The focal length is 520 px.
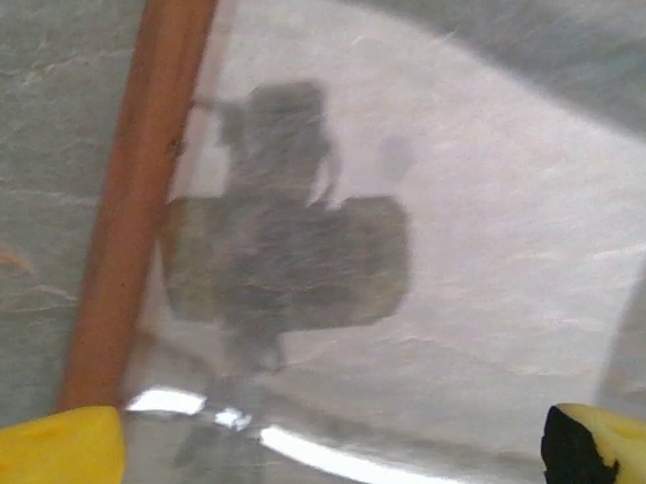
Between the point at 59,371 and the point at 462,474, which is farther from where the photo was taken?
the point at 462,474

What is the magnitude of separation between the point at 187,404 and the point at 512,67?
0.508ft

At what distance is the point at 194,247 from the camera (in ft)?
0.54

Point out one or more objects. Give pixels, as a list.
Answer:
- glossy clear pane (475, 266)

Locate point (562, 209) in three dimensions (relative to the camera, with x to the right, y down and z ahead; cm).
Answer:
(8.1, -1.1, 17.5)

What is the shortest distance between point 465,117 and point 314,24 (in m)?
0.06

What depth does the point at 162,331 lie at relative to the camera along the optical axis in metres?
0.17

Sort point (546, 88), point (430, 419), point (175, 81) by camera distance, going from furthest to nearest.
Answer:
point (430, 419)
point (546, 88)
point (175, 81)

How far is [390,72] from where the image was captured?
0.526 feet

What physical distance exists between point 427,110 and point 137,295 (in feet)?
0.35

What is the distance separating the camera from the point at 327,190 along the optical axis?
16.6 cm

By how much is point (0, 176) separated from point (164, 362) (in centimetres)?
7.7

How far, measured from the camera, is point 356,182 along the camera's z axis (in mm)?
166

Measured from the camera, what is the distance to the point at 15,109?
0.502ft

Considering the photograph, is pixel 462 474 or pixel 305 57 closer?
pixel 305 57

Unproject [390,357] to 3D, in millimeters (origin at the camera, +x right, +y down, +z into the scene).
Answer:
(24, 40, 180)

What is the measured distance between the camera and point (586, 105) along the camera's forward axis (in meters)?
0.17

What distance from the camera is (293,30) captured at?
155mm
